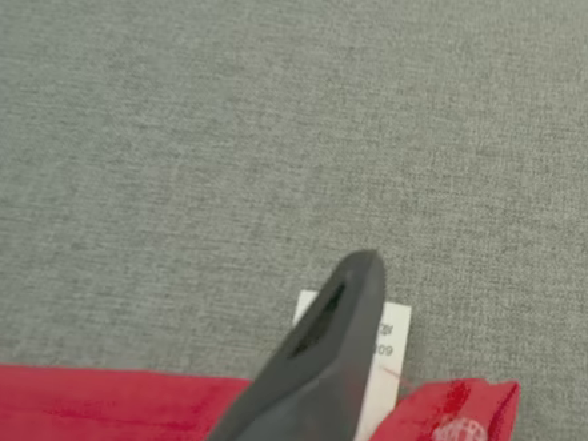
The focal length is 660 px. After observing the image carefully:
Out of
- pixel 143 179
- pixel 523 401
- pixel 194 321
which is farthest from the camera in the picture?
pixel 143 179

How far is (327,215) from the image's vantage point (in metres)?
0.19

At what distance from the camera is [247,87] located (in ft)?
0.71

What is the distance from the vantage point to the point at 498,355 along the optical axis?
0.16 metres

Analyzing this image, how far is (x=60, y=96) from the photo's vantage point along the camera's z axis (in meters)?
0.22

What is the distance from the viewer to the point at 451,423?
0.440 feet

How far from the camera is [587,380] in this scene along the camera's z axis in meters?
0.15

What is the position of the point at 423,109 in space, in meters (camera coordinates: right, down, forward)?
(0.040, -0.035, 0.206)

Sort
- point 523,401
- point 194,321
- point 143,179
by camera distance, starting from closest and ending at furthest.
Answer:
point 523,401
point 194,321
point 143,179

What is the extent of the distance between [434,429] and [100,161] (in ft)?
0.40

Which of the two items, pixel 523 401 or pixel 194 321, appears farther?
pixel 194 321

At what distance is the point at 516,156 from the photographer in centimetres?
19.1

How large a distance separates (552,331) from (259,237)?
0.266ft

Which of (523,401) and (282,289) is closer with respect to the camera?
(523,401)

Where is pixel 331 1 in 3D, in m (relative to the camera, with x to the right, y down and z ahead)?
(0.014, -0.078, 0.241)

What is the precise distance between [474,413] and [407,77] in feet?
0.39

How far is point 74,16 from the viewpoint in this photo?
244mm

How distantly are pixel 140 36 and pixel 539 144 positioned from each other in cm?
13.5

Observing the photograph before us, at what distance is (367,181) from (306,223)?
2.2 centimetres

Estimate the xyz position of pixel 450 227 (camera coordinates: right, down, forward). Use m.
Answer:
(0.043, 0.002, 0.180)

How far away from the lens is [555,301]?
0.537 ft

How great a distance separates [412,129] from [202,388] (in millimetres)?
95

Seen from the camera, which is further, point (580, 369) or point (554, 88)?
point (554, 88)
